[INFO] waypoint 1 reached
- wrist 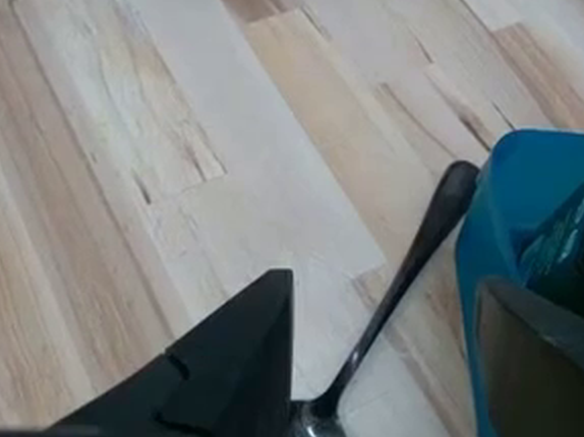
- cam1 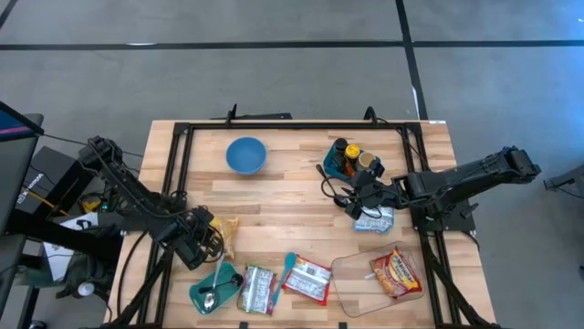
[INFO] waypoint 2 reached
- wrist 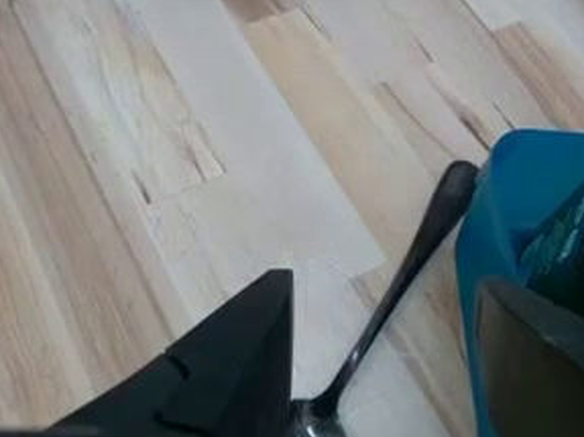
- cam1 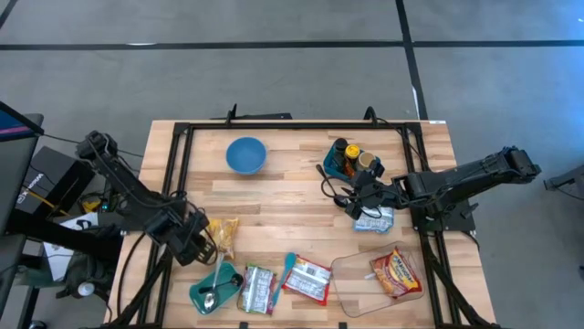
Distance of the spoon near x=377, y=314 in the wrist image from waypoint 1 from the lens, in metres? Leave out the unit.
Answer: 0.279
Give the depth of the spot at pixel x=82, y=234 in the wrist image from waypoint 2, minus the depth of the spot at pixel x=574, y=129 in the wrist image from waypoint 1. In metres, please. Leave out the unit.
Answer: -0.059
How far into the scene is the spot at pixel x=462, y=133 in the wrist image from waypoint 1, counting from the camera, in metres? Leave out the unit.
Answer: 0.333
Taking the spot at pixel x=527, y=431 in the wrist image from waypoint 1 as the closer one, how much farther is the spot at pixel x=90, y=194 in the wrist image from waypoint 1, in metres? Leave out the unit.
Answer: 0.210
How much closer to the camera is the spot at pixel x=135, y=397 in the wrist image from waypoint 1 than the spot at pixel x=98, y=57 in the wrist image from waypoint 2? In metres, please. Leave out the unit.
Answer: 0.261
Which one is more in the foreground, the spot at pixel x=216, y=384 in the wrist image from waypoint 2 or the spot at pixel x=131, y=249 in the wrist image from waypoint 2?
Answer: spot at pixel x=216, y=384 in the wrist image from waypoint 2
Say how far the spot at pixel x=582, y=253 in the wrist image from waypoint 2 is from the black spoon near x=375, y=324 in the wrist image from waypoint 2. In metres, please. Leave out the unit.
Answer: 0.091
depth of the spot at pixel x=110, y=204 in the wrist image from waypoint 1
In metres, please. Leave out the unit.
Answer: 0.292
